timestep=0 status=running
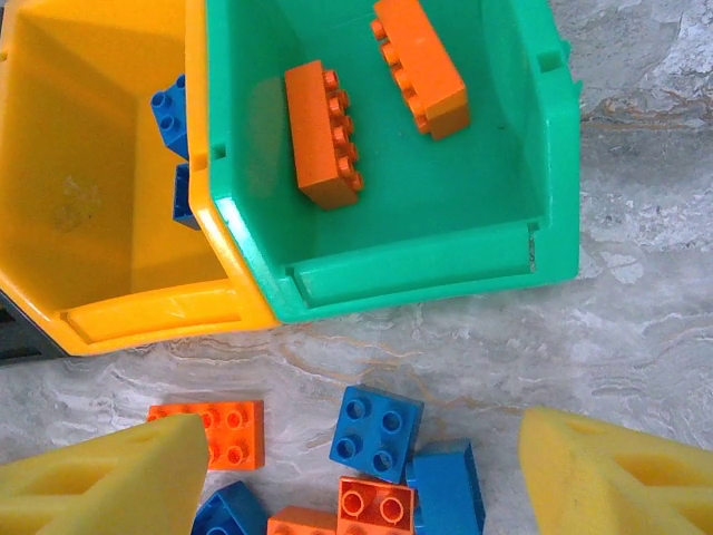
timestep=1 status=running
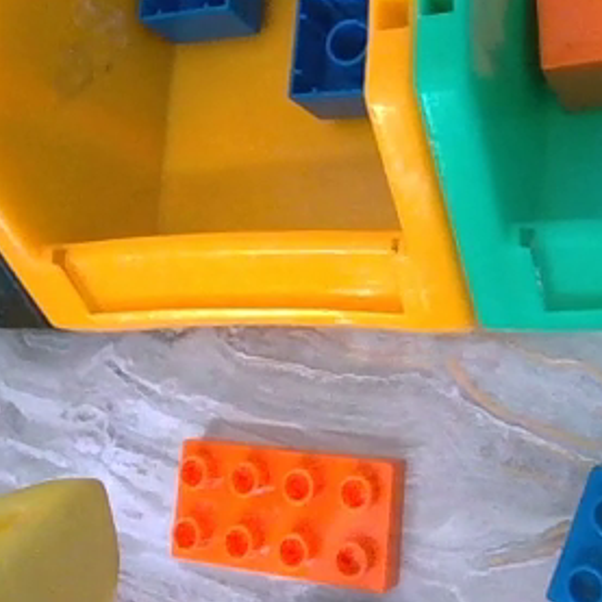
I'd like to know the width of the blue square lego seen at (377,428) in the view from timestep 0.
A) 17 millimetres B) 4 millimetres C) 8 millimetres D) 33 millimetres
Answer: D)
